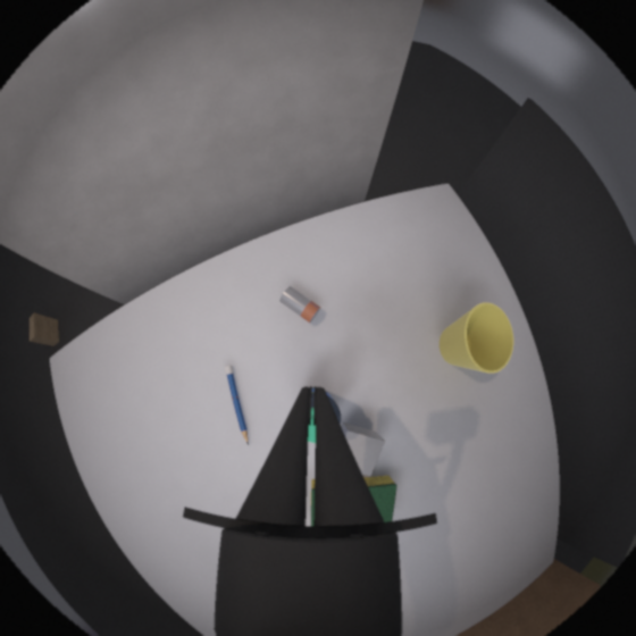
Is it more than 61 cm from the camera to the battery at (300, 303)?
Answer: No.
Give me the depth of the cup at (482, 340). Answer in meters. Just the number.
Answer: 0.304
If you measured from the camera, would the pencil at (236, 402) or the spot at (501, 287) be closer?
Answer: pencil at (236, 402)
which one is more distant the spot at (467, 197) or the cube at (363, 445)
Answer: spot at (467, 197)
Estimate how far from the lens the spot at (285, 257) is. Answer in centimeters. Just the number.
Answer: 35.1
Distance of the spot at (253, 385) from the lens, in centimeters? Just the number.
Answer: 31.1
